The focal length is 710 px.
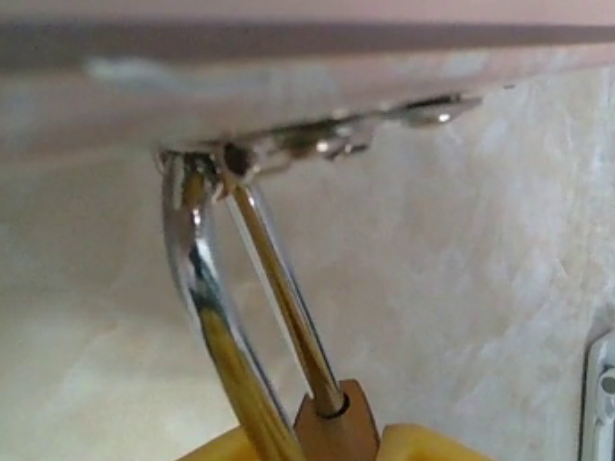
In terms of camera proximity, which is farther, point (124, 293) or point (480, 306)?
point (480, 306)

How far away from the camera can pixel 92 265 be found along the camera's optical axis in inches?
4.82

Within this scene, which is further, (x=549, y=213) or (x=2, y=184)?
(x=549, y=213)

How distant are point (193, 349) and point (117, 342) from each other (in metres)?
0.019

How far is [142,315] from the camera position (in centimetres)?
13.2

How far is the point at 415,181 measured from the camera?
0.208 meters

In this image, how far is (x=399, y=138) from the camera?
200 millimetres

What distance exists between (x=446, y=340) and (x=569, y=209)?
130 mm

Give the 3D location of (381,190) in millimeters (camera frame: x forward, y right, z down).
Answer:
(194, 21, -11)

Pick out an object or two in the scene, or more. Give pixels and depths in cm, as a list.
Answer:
- padlock (338,454): 8.2 cm

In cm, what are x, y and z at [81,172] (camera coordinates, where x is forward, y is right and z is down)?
(11.9, -3.8, -1.0)

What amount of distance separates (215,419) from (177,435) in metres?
0.010

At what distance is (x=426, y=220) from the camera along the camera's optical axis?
216mm

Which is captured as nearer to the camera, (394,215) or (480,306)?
(394,215)

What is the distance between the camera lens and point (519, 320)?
28.5 centimetres

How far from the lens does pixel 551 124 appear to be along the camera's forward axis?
30.0 centimetres

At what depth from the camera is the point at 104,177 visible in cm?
12.3

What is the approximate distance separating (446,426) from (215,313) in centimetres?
19.4
